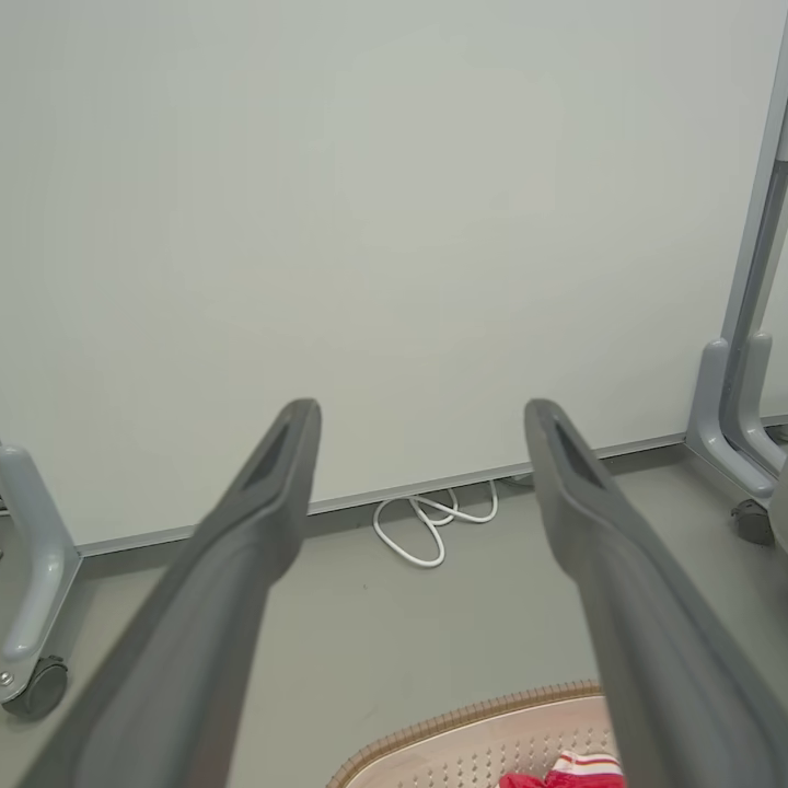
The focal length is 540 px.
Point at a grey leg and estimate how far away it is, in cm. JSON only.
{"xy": [23, 488], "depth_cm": 63.4}
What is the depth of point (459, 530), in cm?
80.9
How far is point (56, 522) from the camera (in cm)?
66.9
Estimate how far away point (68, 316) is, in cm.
57.2
